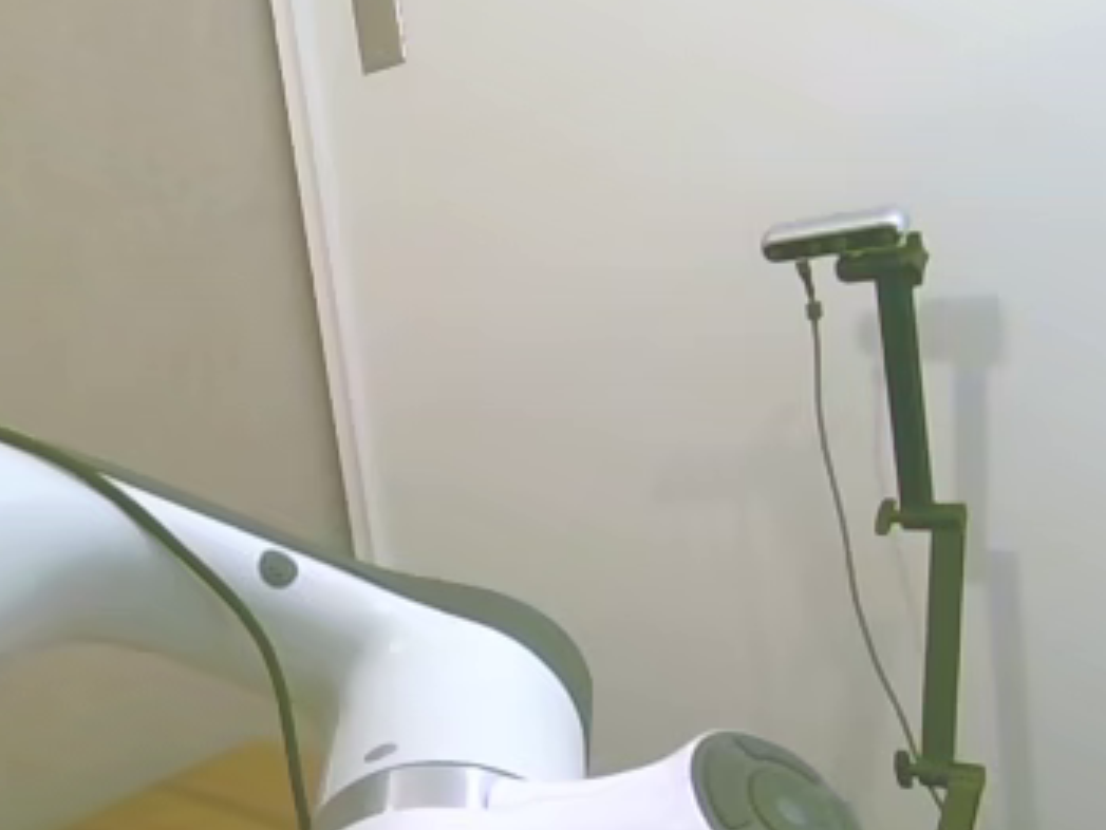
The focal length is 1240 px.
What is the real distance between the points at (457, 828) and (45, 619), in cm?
14.9
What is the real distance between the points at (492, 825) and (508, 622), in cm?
10.2
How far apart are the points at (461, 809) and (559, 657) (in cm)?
10.0
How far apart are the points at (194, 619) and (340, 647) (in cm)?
5.3
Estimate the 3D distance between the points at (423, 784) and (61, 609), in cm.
13.1
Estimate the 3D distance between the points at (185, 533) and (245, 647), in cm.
5.0
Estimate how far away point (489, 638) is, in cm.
44.4
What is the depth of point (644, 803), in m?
0.369
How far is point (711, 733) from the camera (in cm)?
39.0
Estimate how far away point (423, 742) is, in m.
0.402
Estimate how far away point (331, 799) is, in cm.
40.4
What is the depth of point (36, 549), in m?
0.371
